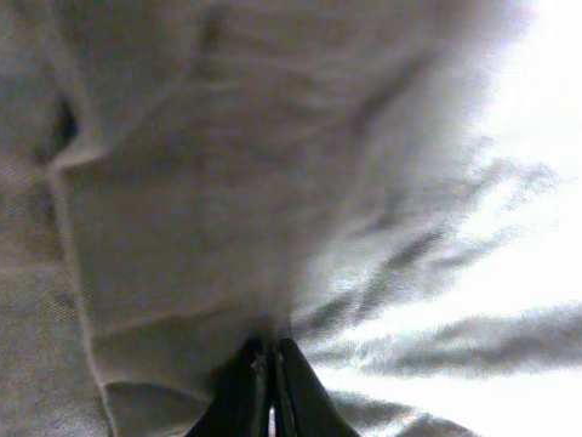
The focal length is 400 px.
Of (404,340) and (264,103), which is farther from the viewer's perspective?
(404,340)

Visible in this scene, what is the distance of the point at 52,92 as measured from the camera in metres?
0.07

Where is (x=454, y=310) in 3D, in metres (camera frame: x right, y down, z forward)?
(0.041, 0.023, 0.102)

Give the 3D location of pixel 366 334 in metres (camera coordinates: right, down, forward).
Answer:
(0.019, 0.029, 0.099)

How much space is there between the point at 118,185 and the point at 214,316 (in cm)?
3.6

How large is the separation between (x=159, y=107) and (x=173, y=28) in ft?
0.05

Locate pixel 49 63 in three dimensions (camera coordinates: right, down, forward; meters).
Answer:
(-0.043, -0.027, 0.067)

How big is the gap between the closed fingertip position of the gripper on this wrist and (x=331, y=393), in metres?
0.02

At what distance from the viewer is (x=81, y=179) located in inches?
2.94

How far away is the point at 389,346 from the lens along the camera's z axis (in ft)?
0.33

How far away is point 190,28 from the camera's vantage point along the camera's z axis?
0.231ft

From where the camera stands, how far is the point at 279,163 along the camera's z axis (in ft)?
0.27

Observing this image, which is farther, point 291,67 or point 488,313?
point 488,313

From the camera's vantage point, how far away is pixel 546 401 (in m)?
0.12

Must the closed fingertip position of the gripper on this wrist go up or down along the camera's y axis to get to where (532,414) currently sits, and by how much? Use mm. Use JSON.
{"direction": "down", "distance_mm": 25}

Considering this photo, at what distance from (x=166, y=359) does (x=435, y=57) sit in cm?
8.8

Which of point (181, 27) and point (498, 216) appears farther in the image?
point (498, 216)

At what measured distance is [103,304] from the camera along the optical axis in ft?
0.27

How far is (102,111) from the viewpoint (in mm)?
71

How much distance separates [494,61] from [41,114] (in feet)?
0.30

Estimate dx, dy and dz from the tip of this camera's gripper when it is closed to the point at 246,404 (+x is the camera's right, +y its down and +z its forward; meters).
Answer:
(-0.001, -0.004, -0.032)

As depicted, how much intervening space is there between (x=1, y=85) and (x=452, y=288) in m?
0.11

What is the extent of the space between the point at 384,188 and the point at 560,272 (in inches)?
2.22

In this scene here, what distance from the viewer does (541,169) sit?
0.312 feet

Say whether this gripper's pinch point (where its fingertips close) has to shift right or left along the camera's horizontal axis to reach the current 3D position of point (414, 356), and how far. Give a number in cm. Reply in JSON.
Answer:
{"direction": "right", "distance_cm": 3.8}
